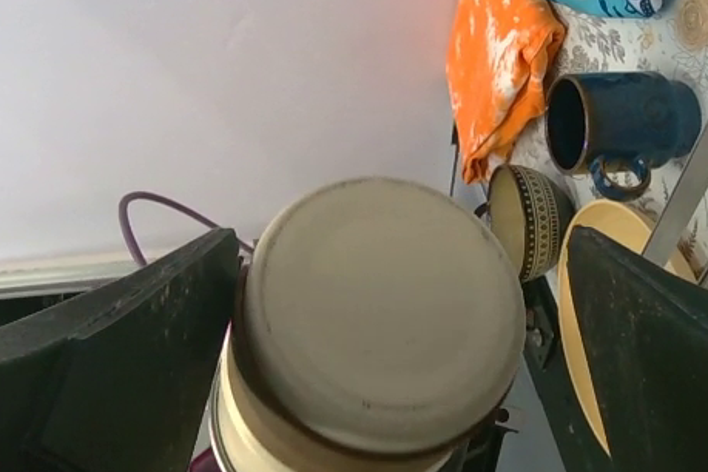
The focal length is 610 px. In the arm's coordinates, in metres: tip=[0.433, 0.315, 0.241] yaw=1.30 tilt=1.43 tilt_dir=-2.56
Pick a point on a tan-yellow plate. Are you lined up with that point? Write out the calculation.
Tan-yellow plate: pixel (610, 218)
Where the gripper would land, going straight down: (415, 236)
Error right in the image ≈ -0.265 m (as if seen from straight overhead; perspective puts the point's pixel right of the landing spot)
Error up in the image ≈ -0.074 m (as if seen from straight overhead; perspective puts the point's pixel above the landing spot)
Image right, in the arm's axes = (cos(yaw), sin(yaw)) = (cos(1.30), sin(1.30)) = (0.267, 0.964)
Image up, in the arm's axes = (-sin(yaw), cos(yaw)) = (-0.964, 0.267)
Move = error right · image right + error up · image up = -0.265 · (0.267, 0.964) + (-0.074) · (-0.964, 0.267) = (0.001, -0.275) m
New position = tip + move = (0.433, 0.315) + (0.001, -0.275) = (0.434, 0.040) m
Length of the move = √(0.001² + (-0.275)²) = 0.275 m
Lined up (within 0.02 m)? 0.275 ≥ 0.02, so no
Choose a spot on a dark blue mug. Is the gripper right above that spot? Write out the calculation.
Dark blue mug: pixel (613, 122)
Where the gripper would land, going straight down: (415, 236)
Error right in the image ≈ -0.186 m (as if seen from straight overhead; perspective puts the point's pixel right of the landing spot)
Error up in the image ≈ 0.008 m
Image right, in the arm's axes = (cos(yaw), sin(yaw)) = (cos(1.30), sin(1.30)) = (0.267, 0.964)
Image up, in the arm's axes = (-sin(yaw), cos(yaw)) = (-0.964, 0.267)
Move = error right · image right + error up · image up = -0.186 · (0.267, 0.964) + 0.008 · (-0.964, 0.267) = (-0.057, -0.177) m
New position = tip + move = (0.433, 0.315) + (-0.057, -0.177) = (0.376, 0.138) m
Length of the move = √((-0.057)² + (-0.177)²) = 0.186 m
Lined up (within 0.02 m)? 0.186 ≥ 0.02, so no
